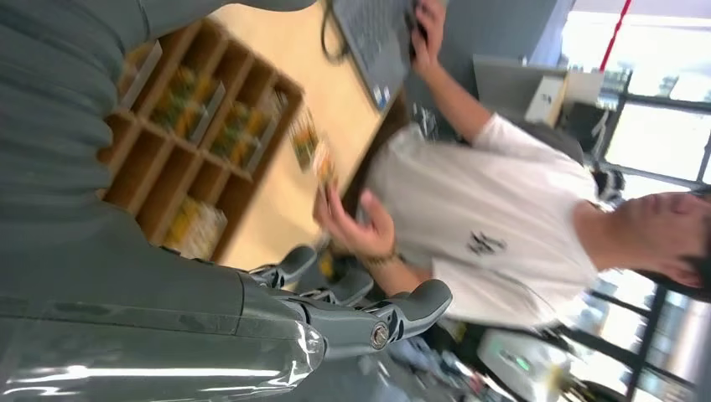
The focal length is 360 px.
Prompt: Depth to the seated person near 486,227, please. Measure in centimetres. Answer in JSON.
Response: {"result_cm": 59.9}

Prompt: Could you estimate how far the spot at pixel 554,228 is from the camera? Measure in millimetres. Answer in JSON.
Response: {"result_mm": 579}

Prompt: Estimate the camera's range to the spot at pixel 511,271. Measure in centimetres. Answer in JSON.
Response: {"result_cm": 58.2}

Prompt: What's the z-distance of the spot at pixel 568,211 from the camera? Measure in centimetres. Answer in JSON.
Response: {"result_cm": 58.2}

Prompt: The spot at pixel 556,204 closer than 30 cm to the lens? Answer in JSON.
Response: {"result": false}

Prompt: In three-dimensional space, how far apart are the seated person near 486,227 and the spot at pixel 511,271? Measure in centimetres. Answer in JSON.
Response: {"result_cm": 8.1}

